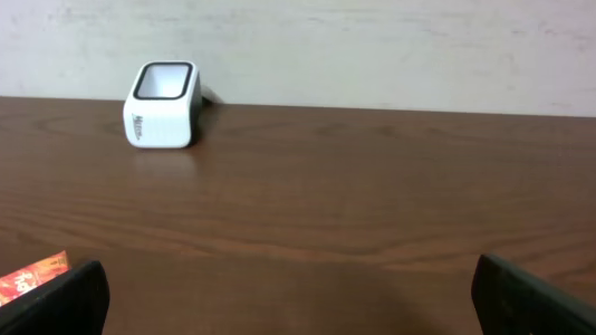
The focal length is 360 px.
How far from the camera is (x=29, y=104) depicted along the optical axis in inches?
23.66

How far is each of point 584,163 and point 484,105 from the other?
0.162 m

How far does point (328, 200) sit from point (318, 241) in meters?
0.064

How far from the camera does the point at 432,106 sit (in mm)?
582

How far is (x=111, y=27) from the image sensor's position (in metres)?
0.550

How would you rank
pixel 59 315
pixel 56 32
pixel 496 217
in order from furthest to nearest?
1. pixel 56 32
2. pixel 496 217
3. pixel 59 315

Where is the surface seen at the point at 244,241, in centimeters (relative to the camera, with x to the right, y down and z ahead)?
(-4.9, 6.8, 33.4)

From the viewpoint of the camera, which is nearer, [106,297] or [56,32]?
[106,297]

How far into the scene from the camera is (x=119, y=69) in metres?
0.586

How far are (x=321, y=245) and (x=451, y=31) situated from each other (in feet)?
1.254

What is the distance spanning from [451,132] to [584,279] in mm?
263

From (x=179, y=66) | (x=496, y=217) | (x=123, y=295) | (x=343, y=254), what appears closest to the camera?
(x=123, y=295)

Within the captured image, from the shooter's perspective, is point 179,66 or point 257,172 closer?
point 257,172

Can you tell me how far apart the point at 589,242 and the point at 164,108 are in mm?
467

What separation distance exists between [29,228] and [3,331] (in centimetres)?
35.4

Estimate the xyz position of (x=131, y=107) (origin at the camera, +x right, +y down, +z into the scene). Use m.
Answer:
(-0.210, -0.075, 0.445)

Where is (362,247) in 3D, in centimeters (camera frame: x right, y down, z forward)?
(5.7, 7.2, 33.0)

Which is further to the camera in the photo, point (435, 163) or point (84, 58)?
point (84, 58)

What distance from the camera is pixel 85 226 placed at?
0.349 m

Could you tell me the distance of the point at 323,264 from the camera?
1.025ft

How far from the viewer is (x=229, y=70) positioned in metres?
0.574

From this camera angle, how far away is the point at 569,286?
0.295 meters

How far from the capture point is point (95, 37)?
22.06 inches
